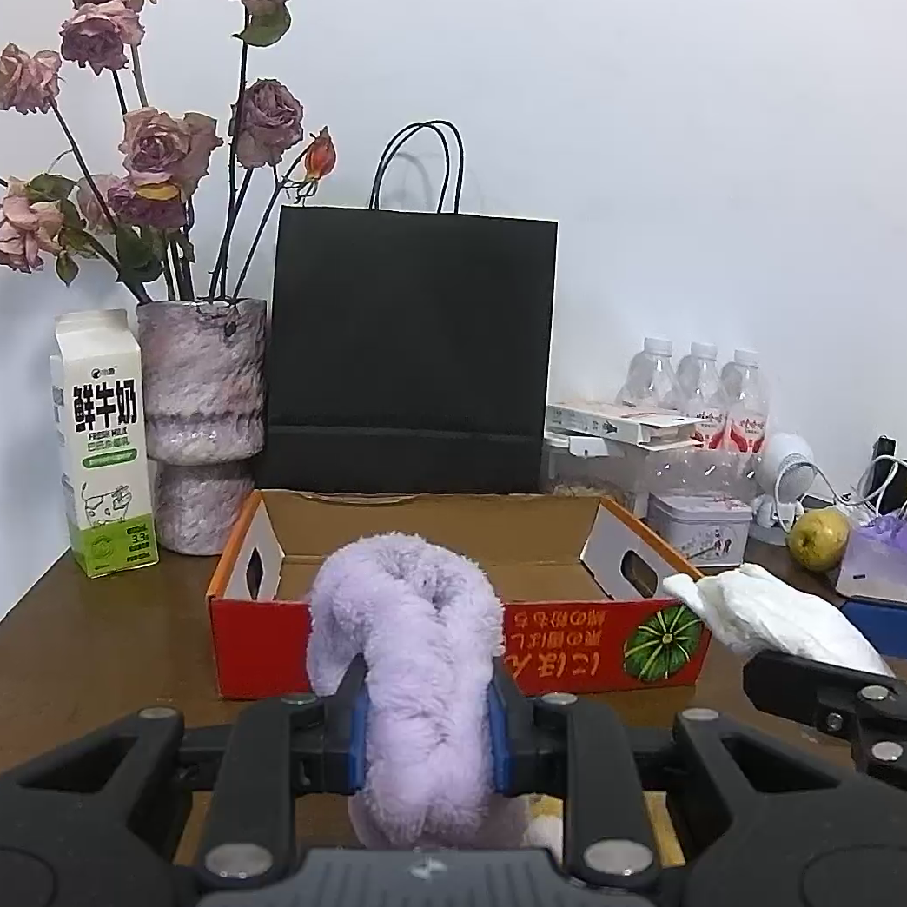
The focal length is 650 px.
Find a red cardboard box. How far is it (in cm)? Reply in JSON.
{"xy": [559, 646], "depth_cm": 39.3}
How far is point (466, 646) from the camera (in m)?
0.134
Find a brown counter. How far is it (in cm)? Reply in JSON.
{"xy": [26, 628], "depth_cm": 43.6}
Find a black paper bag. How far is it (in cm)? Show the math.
Location: (413, 350)
Opposite edges: (398, 493), (415, 213)
Size in pixels = sqrt((415 - 398)**2 + (493 - 213)**2) = 281 px
Real size ~ 25.7 cm
Depth = focal length * real size / size in pixels = 650 * 25.7 / 281 = 59.4 cm
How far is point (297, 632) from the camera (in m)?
0.368
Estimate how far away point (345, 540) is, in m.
0.592
